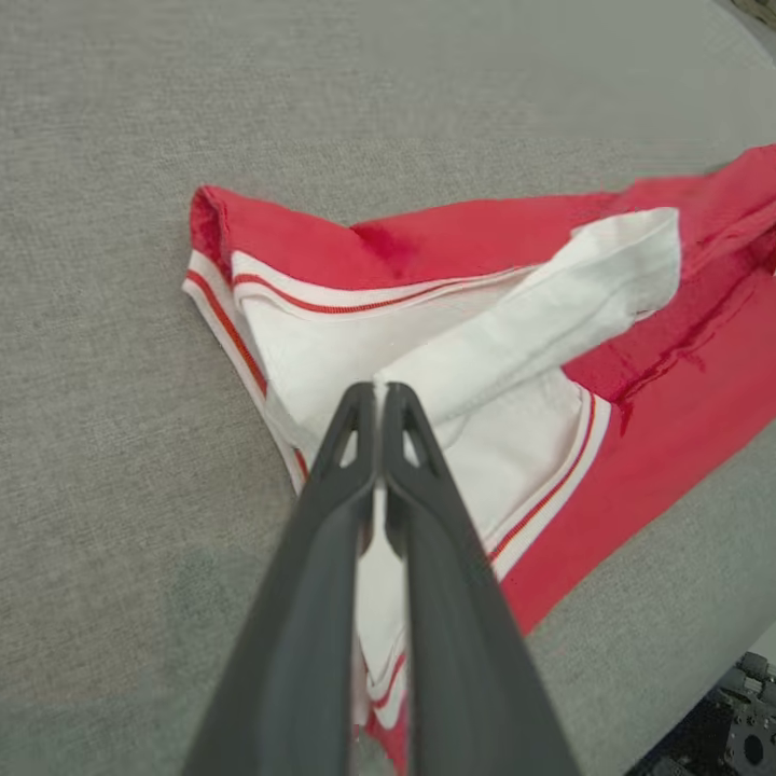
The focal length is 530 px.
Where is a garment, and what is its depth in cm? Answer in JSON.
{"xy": [605, 327], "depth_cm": 15.2}
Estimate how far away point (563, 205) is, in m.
0.28
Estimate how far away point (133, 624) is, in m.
0.17
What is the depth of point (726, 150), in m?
0.40
